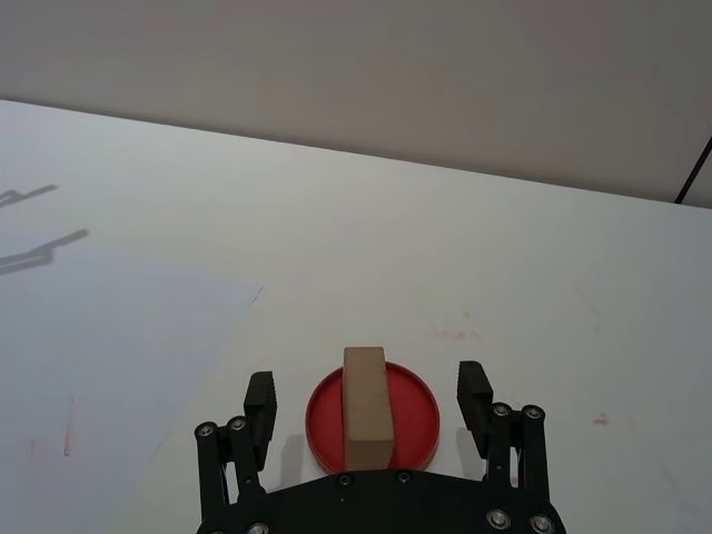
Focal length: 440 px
**Find the distance between the spot at pixel (541,229) and the camera.
(A) 52 cm
(B) 33 cm**
(B)

**Please report the distance between the lens and the spot at pixel (408,156).
(A) 11 cm
(B) 41 cm
(C) 21 cm**
(B)

**Which one is more in the foreground, the spot at pixel (99,251) or the spot at pixel (303,100)?
(A) the spot at pixel (99,251)
(B) the spot at pixel (303,100)**
(A)

**Now find how far the spot at pixel (541,229) is from the spot at pixel (408,156).
(A) 4 cm
(B) 14 cm
(C) 7 cm
(D) 2 cm**
(B)

**Estimate the extra distance from the camera to the spot at pixel (678,39) compared with the spot at pixel (86,386).
(A) 10 cm
(B) 5 cm
(C) 1 cm
(D) 2 cm**
(B)

